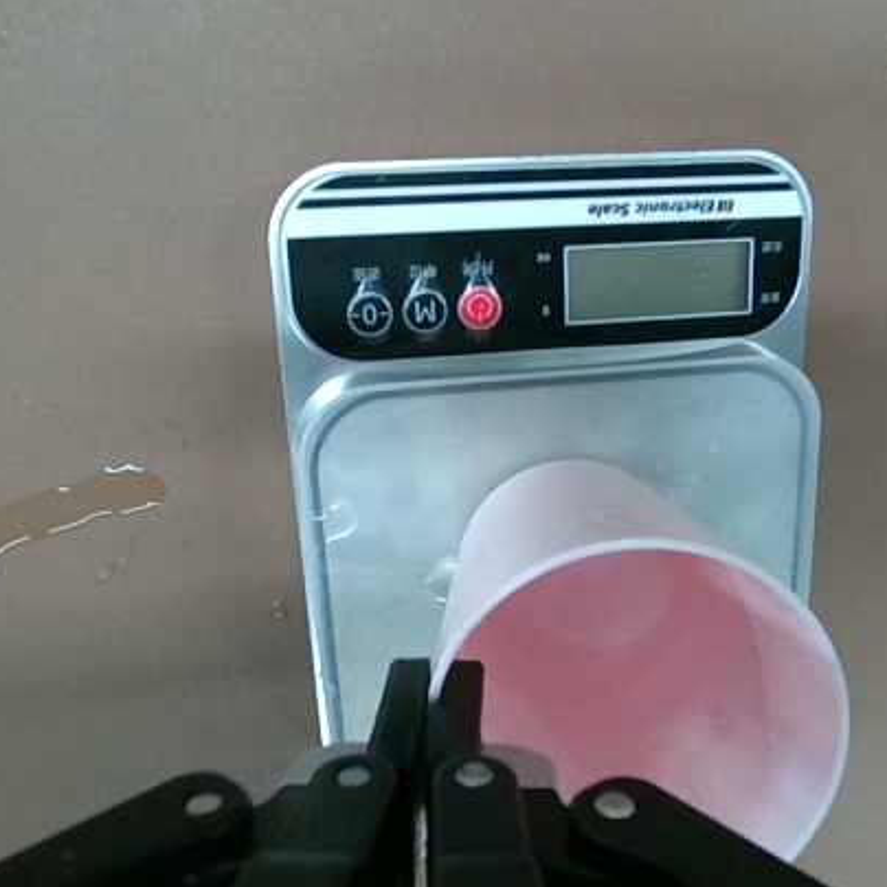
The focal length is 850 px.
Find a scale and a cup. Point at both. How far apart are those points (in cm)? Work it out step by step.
Scale: pixel (492, 317), depth ≈ 23.2 cm
Cup: pixel (644, 655), depth ≈ 21.2 cm
Gap in the image plane ≈ 9.4 cm
Depth gap = 23.2 − 21.2 = 2.0 cm
Total distance = √(gap in the image plane² + depth gap²) = √(9.4² + 2.0²) = 9.6 cm
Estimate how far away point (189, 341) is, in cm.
24.0
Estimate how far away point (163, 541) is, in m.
0.254
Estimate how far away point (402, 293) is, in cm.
22.7
